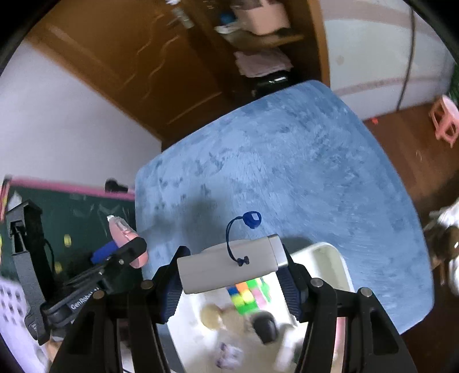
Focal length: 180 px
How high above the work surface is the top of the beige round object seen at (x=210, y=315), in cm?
1.7 cm.
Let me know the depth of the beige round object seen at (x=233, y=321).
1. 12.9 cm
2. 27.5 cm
2. 27.5 cm
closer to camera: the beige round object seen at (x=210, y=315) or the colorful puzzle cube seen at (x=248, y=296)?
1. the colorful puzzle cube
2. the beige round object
1. the colorful puzzle cube
